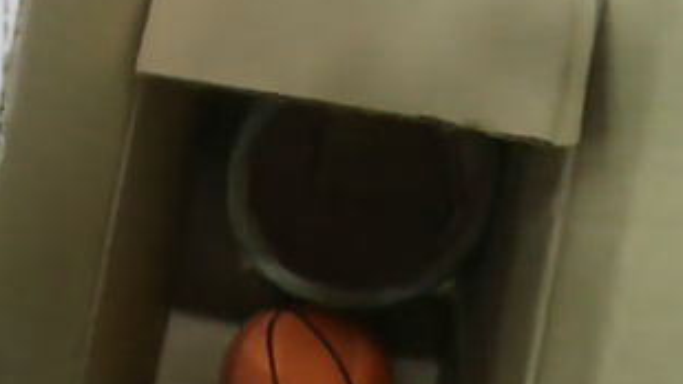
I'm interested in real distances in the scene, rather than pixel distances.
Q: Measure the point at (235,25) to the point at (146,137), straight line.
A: 2.0 inches
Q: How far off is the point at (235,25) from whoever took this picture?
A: The camera is 9.1 inches from the point at (235,25).
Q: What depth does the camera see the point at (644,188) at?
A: 9.0 inches or so.
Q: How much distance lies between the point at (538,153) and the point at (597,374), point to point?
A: My estimate is 2.6 inches.
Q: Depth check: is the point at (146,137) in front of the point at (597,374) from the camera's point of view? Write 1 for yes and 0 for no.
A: 0
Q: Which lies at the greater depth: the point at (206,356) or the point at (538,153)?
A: The point at (206,356).
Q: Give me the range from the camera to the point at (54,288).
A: Its depth is about 8.8 inches.
